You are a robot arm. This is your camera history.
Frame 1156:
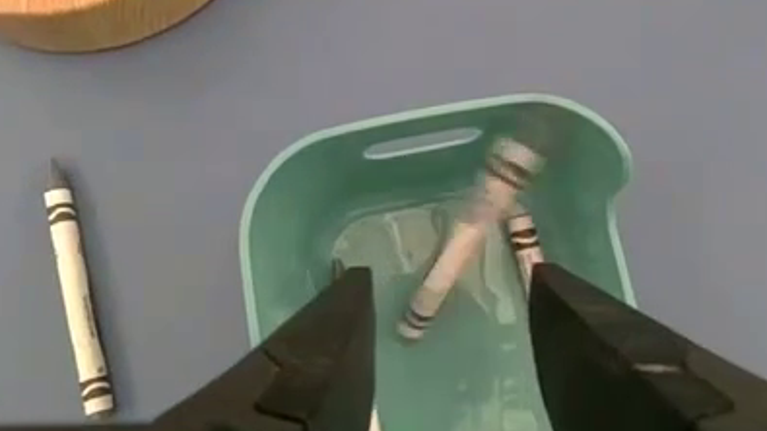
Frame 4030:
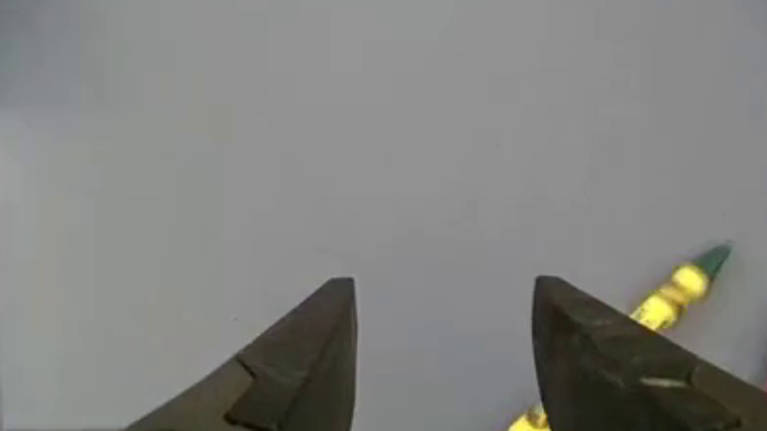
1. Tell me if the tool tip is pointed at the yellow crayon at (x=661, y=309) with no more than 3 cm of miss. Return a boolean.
false
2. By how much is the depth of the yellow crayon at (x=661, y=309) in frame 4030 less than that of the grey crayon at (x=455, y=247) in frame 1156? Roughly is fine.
5 cm
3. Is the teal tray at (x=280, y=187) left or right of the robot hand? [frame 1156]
left
